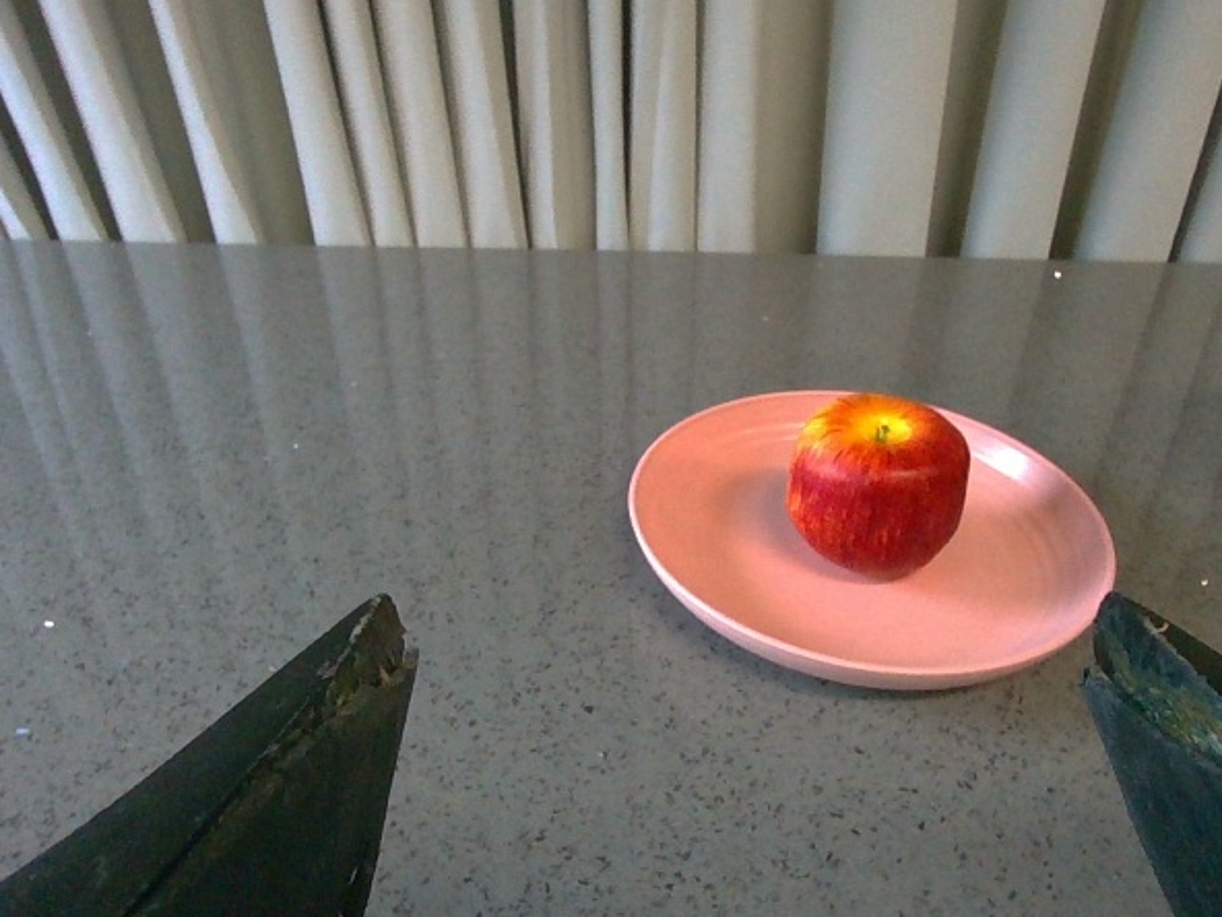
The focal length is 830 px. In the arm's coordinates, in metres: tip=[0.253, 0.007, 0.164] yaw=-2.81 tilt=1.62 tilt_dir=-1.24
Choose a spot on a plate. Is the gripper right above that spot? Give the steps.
Plate: at (721, 527)
Where the gripper would land: below the picture
Offset right in the picture ~ 0.024 m
Offset up in the picture ~ 0.226 m
Picture right, in the arm's axes = (cos(yaw), sin(yaw)) = (cos(-2.81), sin(-2.81)) = (-0.946, -0.326)
Picture up, in the arm's axes = (-sin(yaw), cos(yaw)) = (0.326, -0.946)
Move = offset right * picture right + offset up * picture up = 0.024 * (-0.946, -0.326) + 0.226 * (0.326, -0.946) = (0.051, -0.222) m
Target = tip + move = (0.253, 0.007) + (0.051, -0.222) = (0.304, -0.215) m
Distance to move = sqrt(0.051**2 + (-0.222)**2) = 0.228 m
Lined up (within 0.02 m)? 0.228 >= 0.02, so no
